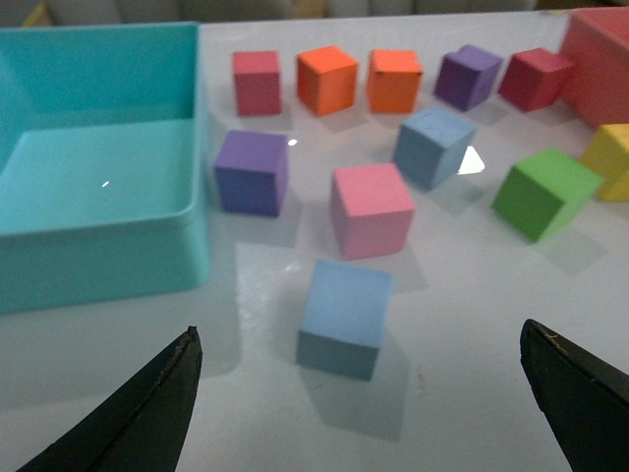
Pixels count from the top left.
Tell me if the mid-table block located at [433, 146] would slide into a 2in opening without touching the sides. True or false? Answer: false
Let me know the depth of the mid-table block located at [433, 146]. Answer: 39.5cm
